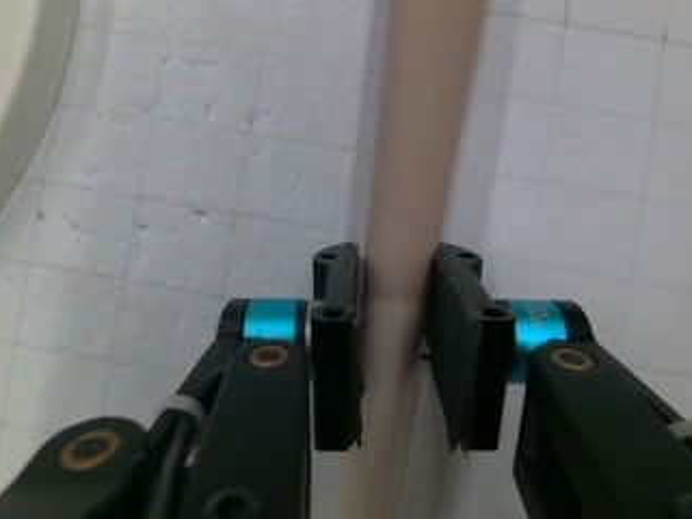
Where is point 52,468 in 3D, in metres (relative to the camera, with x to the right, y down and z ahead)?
(-0.031, 0.022, 0.050)

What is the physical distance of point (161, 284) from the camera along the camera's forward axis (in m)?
0.113

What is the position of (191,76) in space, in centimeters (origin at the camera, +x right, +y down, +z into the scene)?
(-3.7, -4.4, 11.3)

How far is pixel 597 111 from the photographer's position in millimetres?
112

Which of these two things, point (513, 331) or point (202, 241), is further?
point (202, 241)

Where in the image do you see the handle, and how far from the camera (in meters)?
[420,163], 0.086 meters

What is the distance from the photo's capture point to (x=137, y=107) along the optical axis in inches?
4.47

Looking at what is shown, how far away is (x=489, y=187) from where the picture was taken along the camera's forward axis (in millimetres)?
112

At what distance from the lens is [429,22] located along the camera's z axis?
0.087 m

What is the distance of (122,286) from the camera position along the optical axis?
113mm

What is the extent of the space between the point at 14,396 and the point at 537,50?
0.152m

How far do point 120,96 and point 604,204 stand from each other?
120 mm

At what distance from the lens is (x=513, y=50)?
11.3 centimetres

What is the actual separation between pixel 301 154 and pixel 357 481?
2.92 inches

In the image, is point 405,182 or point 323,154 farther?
point 323,154

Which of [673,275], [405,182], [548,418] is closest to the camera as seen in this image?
[548,418]

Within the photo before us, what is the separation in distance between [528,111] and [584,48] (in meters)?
0.021

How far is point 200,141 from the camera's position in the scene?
113 mm
